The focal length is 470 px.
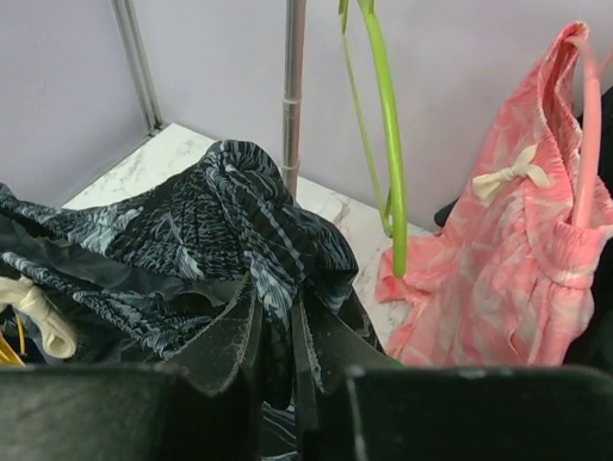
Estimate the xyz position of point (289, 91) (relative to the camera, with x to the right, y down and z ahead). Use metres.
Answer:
(-0.020, -0.160, 0.532)

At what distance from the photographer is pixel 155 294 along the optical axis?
160mm

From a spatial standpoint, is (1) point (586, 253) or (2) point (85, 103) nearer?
(1) point (586, 253)

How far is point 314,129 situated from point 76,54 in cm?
49.4

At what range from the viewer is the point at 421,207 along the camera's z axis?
0.879m

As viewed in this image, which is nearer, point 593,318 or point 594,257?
point 594,257

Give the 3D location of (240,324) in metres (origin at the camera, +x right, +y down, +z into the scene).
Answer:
(-0.014, 0.019, 0.098)

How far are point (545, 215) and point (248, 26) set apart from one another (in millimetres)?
622

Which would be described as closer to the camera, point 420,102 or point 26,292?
point 26,292

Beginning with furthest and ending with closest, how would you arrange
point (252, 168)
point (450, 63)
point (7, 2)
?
point (7, 2), point (450, 63), point (252, 168)

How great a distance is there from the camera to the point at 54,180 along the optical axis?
0.966 meters

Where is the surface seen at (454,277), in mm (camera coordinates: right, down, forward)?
(183, 58, 585)

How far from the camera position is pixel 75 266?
171 mm

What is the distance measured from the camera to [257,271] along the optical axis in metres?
0.121

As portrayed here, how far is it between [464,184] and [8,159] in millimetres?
838

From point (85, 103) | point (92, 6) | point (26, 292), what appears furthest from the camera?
point (85, 103)

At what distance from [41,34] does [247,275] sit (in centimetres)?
89.9

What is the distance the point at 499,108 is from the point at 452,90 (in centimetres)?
7.1

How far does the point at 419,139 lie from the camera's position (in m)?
0.784

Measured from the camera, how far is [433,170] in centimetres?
80.9

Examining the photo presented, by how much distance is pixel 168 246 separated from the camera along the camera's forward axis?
0.148m

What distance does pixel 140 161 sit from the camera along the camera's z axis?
101.3 centimetres

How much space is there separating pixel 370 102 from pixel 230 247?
69.6 cm
